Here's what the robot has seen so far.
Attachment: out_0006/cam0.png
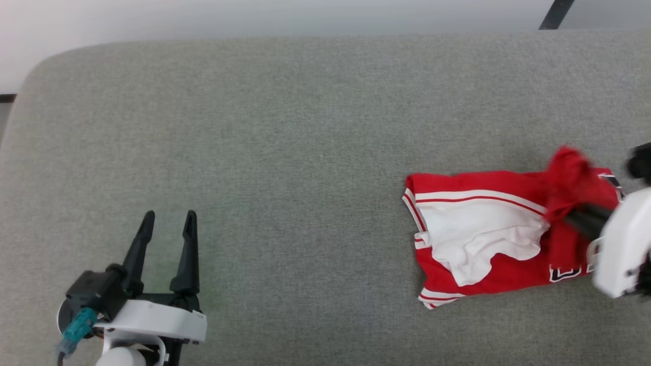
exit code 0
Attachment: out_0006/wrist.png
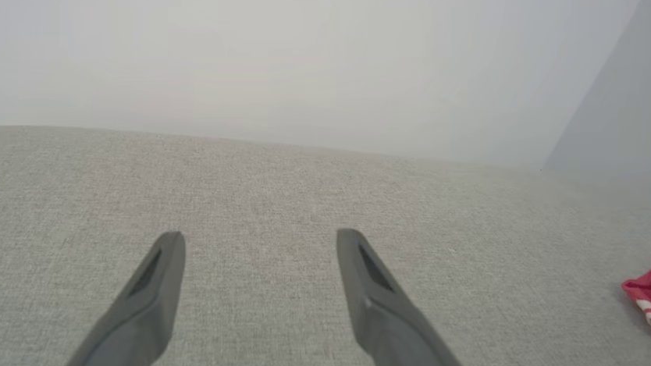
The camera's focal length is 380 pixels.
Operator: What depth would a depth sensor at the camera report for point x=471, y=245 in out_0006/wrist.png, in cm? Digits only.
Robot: 29.0
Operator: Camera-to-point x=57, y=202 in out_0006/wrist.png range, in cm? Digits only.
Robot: 24.1
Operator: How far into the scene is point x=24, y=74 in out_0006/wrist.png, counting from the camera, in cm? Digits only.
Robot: 46.8
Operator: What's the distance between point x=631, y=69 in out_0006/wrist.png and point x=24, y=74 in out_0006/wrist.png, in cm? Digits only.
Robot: 90.2
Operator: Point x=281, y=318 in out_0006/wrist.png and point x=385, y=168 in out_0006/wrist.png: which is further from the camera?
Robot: point x=385, y=168 in out_0006/wrist.png
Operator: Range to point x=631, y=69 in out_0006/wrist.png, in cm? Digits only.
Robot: 65.8
